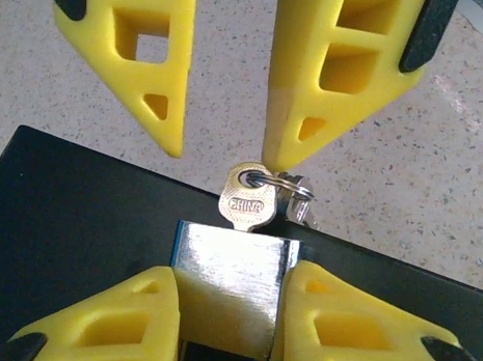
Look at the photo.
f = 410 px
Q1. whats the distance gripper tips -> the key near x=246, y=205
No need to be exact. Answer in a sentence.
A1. Distance from the claw tips to the key near x=246, y=205 is estimated at 0.02 m.

